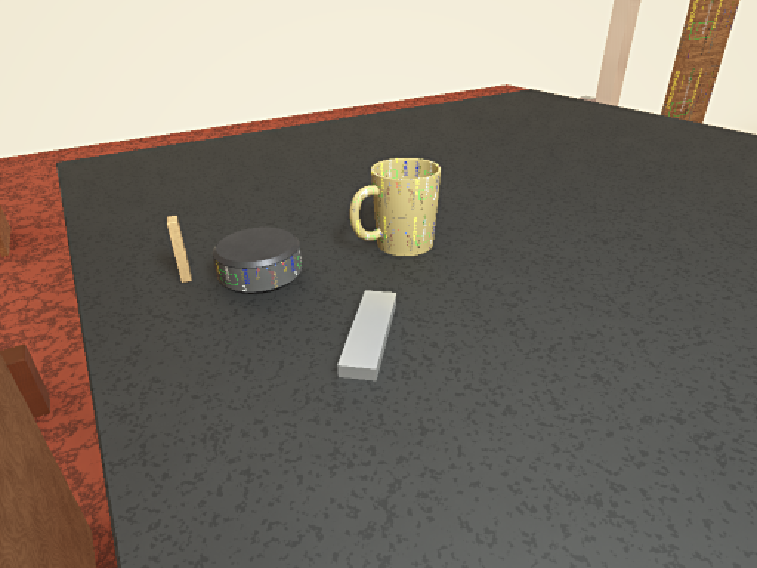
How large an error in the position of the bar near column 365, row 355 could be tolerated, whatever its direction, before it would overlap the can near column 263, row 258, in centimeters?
7.9 cm
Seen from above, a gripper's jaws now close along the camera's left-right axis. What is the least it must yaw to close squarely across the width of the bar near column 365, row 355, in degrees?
11 degrees
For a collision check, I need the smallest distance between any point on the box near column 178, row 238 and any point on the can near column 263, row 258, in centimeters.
2.6 cm
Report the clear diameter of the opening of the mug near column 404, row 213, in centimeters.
6.8 cm
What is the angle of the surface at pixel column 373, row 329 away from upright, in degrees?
90 degrees
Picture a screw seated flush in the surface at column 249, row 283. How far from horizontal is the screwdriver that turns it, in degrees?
0 degrees
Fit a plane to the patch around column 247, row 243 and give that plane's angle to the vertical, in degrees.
90 degrees
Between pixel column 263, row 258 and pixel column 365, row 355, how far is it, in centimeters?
15.4 cm
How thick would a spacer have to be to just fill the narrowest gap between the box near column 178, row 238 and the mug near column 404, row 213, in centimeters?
16.5 cm
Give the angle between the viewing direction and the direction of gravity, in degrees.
59 degrees
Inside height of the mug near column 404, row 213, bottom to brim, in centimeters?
8.4 cm
